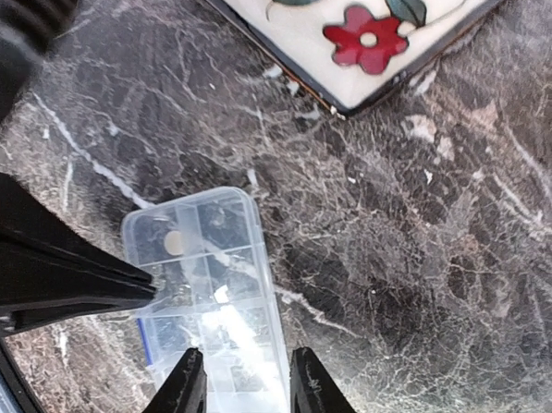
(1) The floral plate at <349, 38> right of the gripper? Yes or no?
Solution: Yes.
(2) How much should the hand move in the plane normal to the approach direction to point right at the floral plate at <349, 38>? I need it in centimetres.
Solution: Right by 5 cm, up by 10 cm.
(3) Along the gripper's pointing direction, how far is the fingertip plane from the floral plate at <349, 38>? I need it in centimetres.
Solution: Approx. 9 cm.
